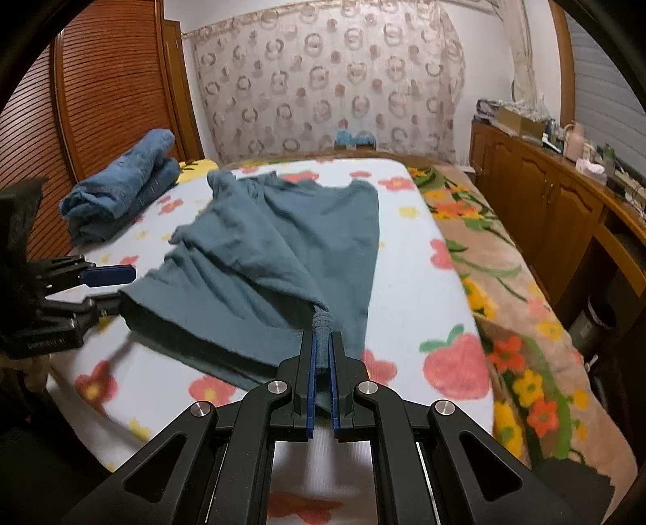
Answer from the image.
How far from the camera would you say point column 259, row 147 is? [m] Approximately 2.07 metres.
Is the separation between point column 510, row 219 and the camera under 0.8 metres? No.
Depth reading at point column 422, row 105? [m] Approximately 1.55 metres.
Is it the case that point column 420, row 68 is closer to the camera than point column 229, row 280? No.
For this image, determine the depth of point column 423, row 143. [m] Approximately 1.75 metres.
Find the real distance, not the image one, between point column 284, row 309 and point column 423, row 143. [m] Approximately 2.08 metres.
